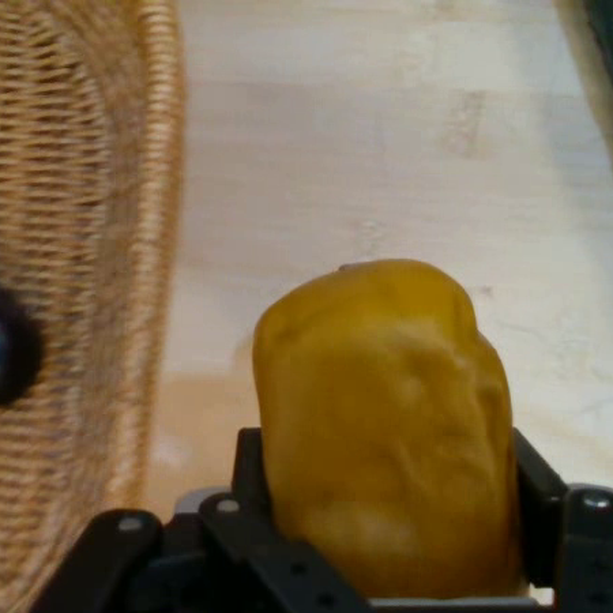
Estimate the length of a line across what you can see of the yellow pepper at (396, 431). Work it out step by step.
Physical size ≈ 4.6 cm
Endpoints: (263, 445), (511, 420)
Size in the image = √((511 - 263)² + (445 - 420)²) = 249 px
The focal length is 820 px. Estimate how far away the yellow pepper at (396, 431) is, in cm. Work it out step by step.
Depth = focal length × physical size / size in the image = 820 × 4.6 / 249 = 15.1 cm
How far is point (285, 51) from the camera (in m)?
0.322
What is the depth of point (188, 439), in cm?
31.8
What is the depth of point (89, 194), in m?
0.322
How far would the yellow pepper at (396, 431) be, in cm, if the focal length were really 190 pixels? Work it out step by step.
Depth = focal length × physical size / size in the image = 190 × 4.6 / 249 = 3.5 cm
